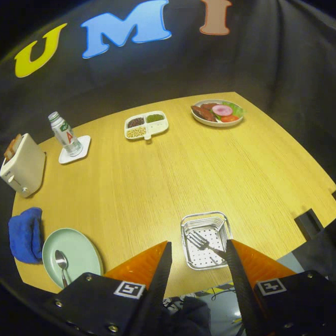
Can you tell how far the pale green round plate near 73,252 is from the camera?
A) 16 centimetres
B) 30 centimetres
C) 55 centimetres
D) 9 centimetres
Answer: B)
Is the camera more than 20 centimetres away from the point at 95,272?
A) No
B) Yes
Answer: B)
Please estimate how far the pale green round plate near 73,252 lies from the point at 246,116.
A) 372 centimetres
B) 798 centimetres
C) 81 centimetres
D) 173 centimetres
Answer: C)
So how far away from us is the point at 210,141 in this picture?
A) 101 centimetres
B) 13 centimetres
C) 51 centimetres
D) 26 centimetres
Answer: C)
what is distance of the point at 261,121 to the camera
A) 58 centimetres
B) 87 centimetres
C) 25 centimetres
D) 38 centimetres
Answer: A)
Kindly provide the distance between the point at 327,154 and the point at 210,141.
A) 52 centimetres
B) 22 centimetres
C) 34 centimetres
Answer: A)
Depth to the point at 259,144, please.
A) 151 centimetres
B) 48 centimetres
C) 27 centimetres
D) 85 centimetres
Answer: B)
